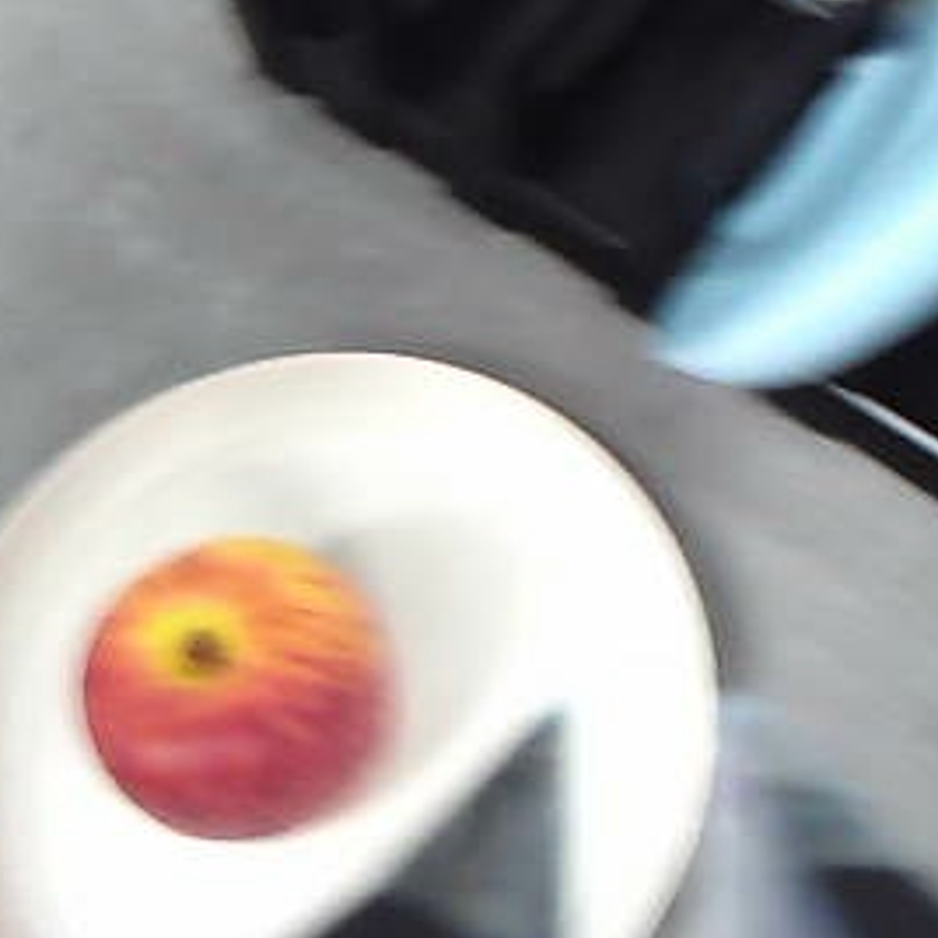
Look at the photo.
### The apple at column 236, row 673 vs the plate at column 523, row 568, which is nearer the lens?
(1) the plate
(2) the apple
(2) the apple

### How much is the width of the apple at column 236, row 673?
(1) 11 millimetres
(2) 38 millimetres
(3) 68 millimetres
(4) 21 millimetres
(3) 68 millimetres

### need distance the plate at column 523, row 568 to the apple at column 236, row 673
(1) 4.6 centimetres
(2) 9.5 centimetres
(2) 9.5 centimetres

